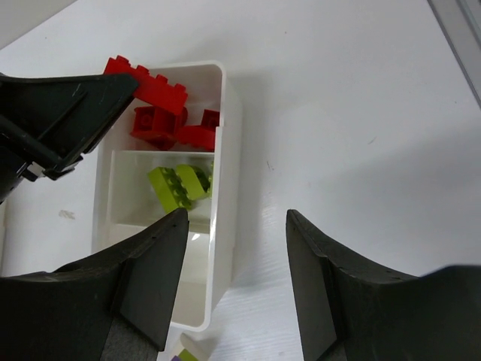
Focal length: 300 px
The red lego @ [154, 90] sits on which side of the fingers, left or right? Use a full sentence.
The side of the gripper that the red lego @ [154, 90] is on is the left.
Looking down the gripper's axis, how far ahead of the tips is the red lego @ [154, 90]? Use a full sentence.
In the gripper's forward direction, the gap from the tips to the red lego @ [154, 90] measures 121 millimetres.
